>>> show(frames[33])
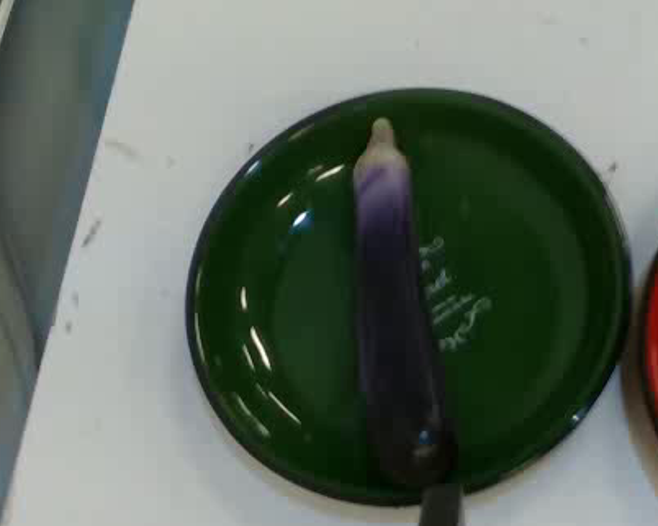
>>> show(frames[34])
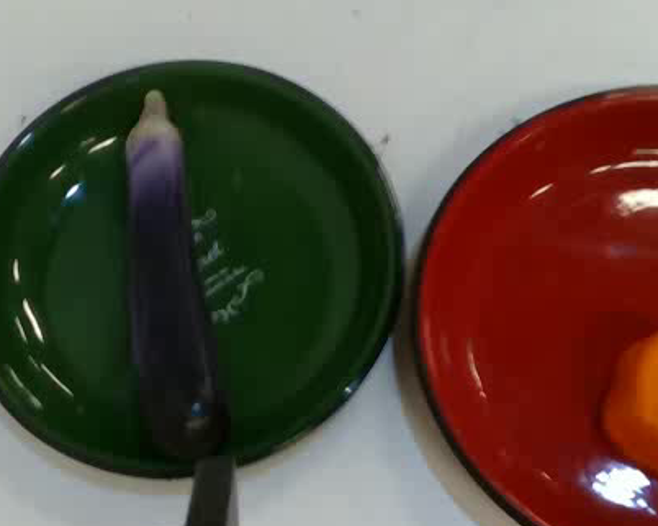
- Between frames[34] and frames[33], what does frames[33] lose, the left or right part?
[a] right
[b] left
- a
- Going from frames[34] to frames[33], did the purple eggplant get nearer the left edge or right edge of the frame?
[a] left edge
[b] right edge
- b
